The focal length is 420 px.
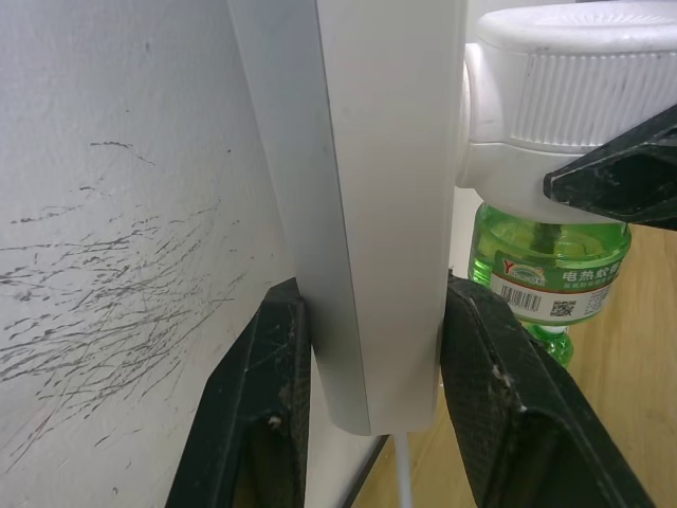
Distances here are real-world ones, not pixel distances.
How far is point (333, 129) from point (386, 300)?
0.109 feet

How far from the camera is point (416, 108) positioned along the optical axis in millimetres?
62

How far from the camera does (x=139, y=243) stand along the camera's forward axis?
121mm

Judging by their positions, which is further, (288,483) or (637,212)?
(637,212)

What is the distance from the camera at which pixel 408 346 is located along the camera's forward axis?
85mm

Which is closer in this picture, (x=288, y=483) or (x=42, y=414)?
(x=288, y=483)

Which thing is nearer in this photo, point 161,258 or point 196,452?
point 196,452

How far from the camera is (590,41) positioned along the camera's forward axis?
78 mm

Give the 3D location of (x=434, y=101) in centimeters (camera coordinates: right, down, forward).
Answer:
(1.4, -2.2, 6.1)

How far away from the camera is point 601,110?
0.274 ft

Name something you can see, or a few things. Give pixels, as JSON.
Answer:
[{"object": "green liquid bottle", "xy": [549, 270]}]

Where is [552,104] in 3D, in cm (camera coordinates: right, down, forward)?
(4.5, -3.1, 8.5)

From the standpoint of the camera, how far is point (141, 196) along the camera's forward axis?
4.65 inches

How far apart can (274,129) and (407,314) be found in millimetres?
42

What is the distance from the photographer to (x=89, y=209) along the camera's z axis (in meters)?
0.109

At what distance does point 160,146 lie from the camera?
0.118 meters

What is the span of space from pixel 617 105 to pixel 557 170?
0.054ft
